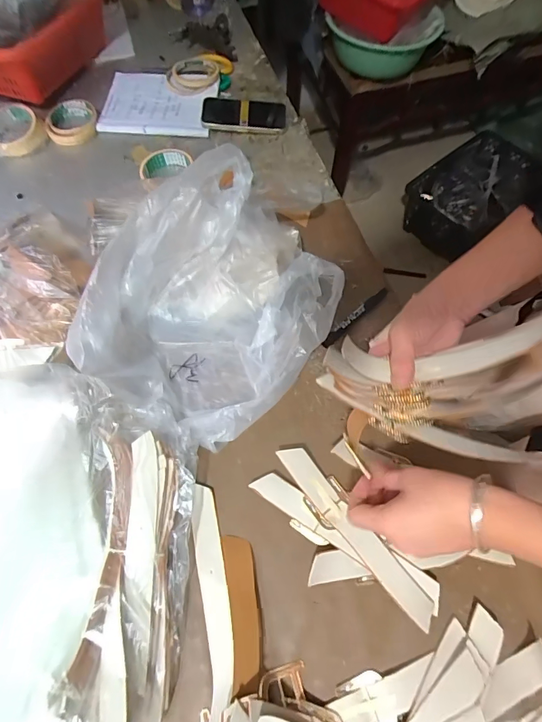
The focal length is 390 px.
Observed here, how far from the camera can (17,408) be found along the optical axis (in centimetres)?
45.1

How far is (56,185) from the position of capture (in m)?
0.680

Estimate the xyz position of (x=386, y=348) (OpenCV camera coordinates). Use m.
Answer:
(0.120, -0.013, 0.403)

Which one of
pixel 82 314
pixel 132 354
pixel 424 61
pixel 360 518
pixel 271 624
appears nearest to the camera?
pixel 360 518

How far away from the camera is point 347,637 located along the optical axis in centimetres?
41.0

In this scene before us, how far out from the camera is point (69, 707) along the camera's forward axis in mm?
330

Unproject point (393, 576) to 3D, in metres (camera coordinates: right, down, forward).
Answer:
(0.132, 0.233, 0.419)

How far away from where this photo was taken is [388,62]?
41.45 inches

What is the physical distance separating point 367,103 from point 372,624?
1.439 m

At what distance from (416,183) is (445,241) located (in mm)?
241

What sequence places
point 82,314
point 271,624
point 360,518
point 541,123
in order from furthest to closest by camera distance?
point 541,123
point 82,314
point 271,624
point 360,518

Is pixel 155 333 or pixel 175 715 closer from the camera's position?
pixel 175 715

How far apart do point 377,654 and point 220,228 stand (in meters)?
0.521

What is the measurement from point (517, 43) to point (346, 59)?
55.7 centimetres

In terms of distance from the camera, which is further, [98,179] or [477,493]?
[98,179]

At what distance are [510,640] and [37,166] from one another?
958 mm

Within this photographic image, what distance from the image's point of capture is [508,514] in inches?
11.55

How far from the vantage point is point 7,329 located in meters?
0.518

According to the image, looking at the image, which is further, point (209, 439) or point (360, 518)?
point (209, 439)

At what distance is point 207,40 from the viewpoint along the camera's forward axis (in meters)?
0.821

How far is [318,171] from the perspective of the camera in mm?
691

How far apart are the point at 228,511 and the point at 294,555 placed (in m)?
0.090

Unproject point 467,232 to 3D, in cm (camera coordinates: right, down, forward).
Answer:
(70.7, -46.5, 139.7)
